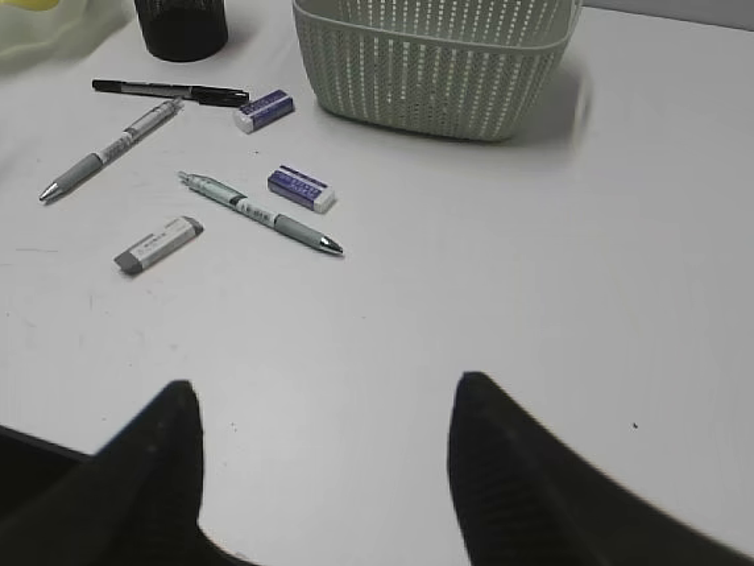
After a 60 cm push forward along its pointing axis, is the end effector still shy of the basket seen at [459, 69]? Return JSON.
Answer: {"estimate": false}
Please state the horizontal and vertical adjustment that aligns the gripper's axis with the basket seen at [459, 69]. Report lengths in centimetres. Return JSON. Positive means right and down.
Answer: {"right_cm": 10, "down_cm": -3}
